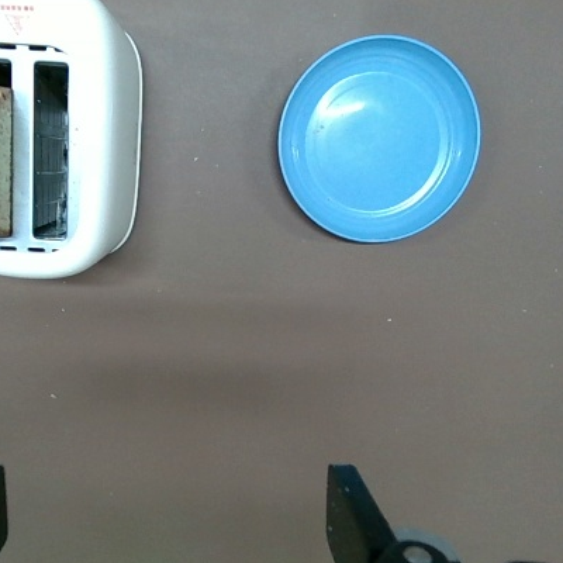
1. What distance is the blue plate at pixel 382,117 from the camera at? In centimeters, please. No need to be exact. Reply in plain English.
The z-distance from the camera to the blue plate at pixel 382,117 is 54 cm.
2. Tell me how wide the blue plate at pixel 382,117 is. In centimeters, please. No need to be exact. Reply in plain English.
The real width of the blue plate at pixel 382,117 is roughly 20 cm.
